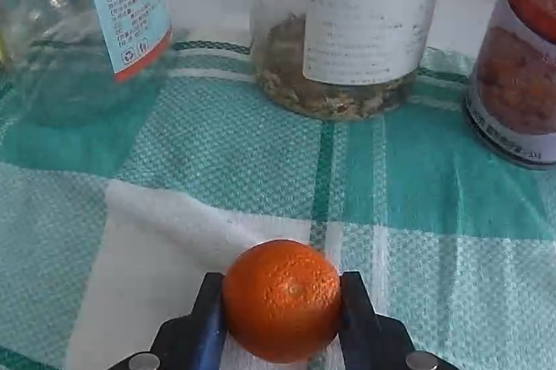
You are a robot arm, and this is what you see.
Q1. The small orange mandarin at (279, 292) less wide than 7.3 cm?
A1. yes

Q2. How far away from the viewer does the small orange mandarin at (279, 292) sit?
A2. From where the picture was taken, the small orange mandarin at (279, 292) is about 10.2 cm away.

